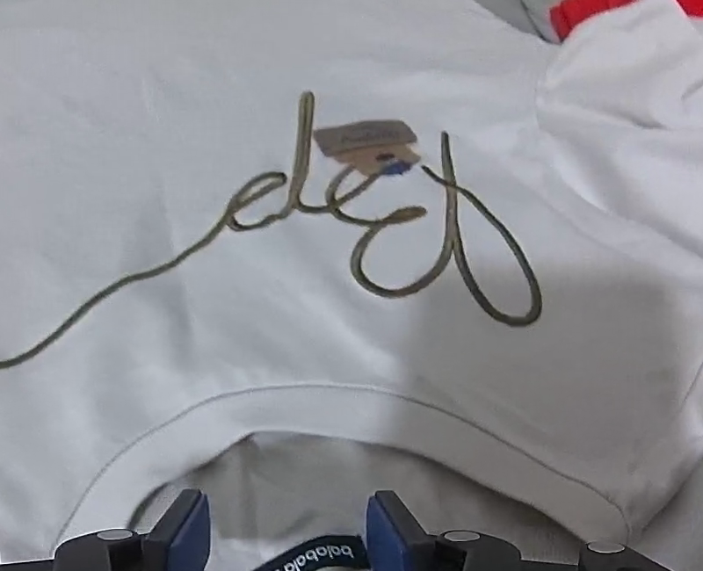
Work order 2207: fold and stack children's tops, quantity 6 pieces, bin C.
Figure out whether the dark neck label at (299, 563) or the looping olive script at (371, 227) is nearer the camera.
The dark neck label
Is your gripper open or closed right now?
It is open.
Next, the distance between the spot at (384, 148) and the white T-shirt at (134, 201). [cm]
12.2 cm
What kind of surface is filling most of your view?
Most of the view is a pale garment spread out, with its neckline towards you.
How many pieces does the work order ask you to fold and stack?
The work order asks for 6 pieces.
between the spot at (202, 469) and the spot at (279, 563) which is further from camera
The spot at (202, 469)
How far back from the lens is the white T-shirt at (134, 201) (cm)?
29.2 cm
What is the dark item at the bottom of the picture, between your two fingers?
It is a dark label with pale lettering, inside the neck of a garment.
